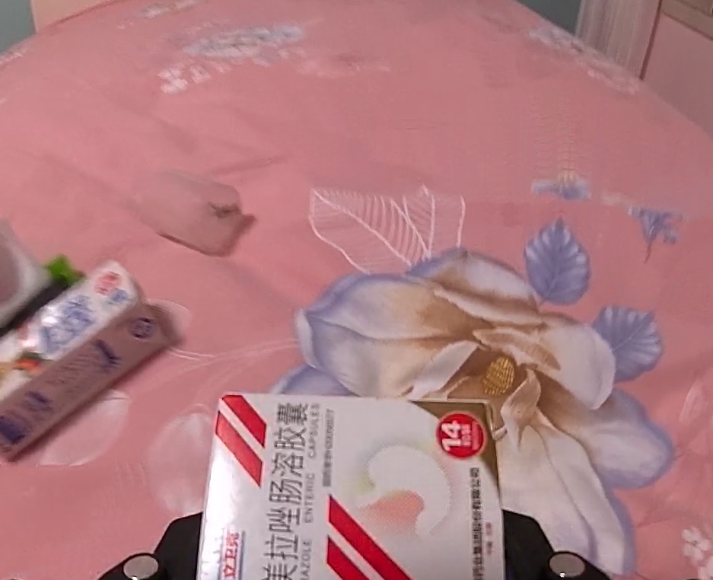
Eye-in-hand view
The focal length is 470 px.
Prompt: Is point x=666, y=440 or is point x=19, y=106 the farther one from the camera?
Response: point x=19, y=106

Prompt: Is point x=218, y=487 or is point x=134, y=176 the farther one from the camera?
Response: point x=134, y=176

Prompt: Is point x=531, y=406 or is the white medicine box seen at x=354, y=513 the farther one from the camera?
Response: point x=531, y=406

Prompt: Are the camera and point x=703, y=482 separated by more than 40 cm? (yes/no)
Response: No.

